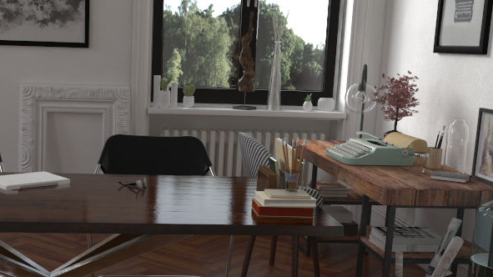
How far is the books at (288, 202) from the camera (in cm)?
291.0
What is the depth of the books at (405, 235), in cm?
380.4
